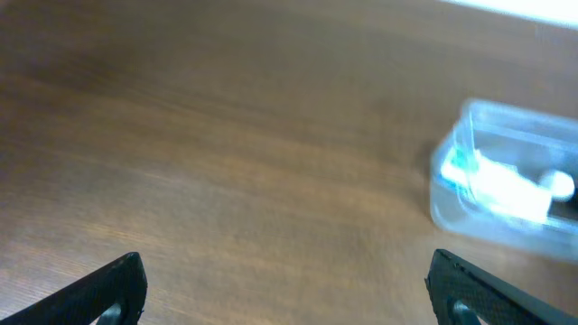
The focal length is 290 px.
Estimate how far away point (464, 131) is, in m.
0.31
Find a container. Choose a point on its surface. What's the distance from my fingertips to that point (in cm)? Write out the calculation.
Where the fingertips would meet: at (287, 267), depth ≈ 9.5 cm
Container: at (512, 136), depth ≈ 35.5 cm
Forward = object depth − fingertip depth = 35.5 − 9.5 = 26.0 cm
Right of the fingertips ≈ 27.3 cm
Down from the fingertips ≈ -6.6 cm
Straight-line distance = √(forward² + right² + down²) = √(26.0² + 27.3² + (-6.6)²) = 38.3 cm
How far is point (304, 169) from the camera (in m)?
0.38
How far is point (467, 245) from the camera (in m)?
0.35
